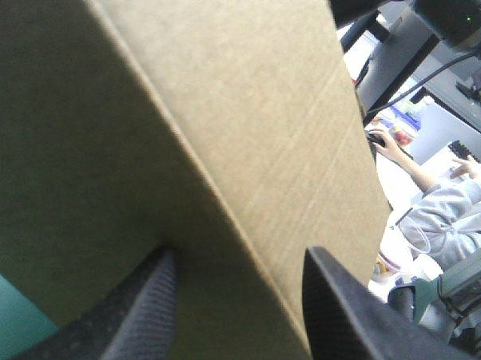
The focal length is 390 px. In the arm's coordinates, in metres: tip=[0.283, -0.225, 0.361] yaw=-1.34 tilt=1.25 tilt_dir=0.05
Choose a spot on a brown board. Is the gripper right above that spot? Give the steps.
Brown board: at (225, 144)
Spot straight below the gripper: (243, 275)
Offset right in the picture ≈ -0.020 m
Offset up in the picture ≈ 0.022 m
Picture right, in the arm's axes = (cos(yaw), sin(yaw)) = (cos(-1.34), sin(-1.34)) = (0.229, -0.973)
Picture up, in the arm's axes = (-sin(yaw), cos(yaw)) = (0.973, 0.229)
Move = offset right × picture right + offset up × picture up = -0.020 × (0.229, -0.973) + 0.022 × (0.973, 0.229) = (0.017, 0.024) m
Target = tip + move = (0.283, -0.225) + (0.017, 0.024) = (0.300, -0.201) m
Distance to move = √(0.017² + 0.024²) = 0.029 m
Lined up (within 0.02 m)? 0.029 ≥ 0.02, so no
